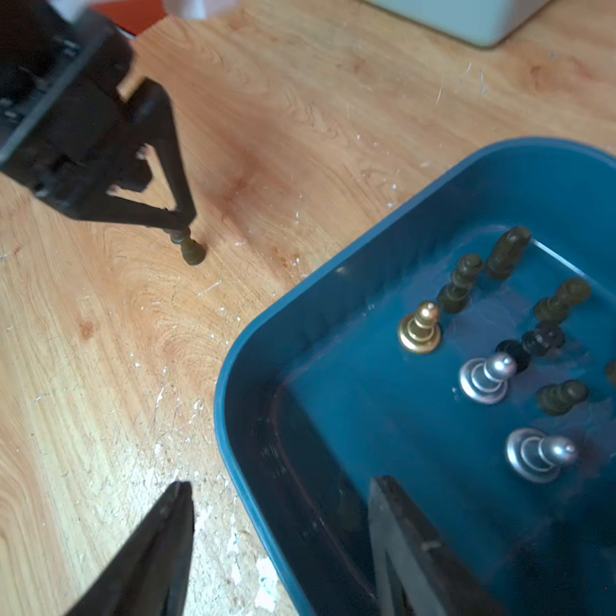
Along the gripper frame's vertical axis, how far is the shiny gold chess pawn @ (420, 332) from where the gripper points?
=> Down by 2.4 centimeters
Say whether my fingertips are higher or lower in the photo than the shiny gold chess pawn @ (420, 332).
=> Lower
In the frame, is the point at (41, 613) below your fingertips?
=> Yes
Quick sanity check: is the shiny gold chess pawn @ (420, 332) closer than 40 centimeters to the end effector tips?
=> Yes
